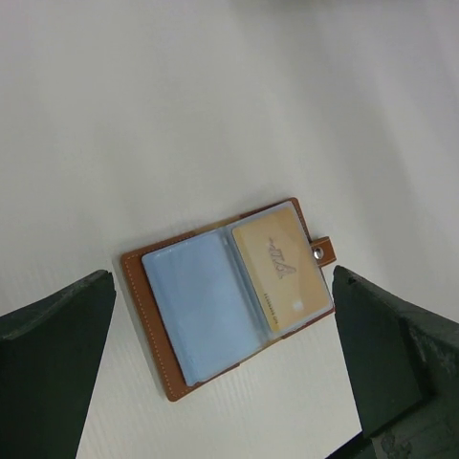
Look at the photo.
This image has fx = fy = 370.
[request] Is the gripper situated to the left of the yellow card located at <279, 268>? Yes or no?
[reply] Yes
[request] What displacement of the card holder located at <229, 296>, in camera-frame left/right, up/down and forward/back, would make it coincide with the yellow card located at <279, 268>? No need to be exact.
[reply] Right by 0.04 m, up by 0.02 m, forward by 0.02 m
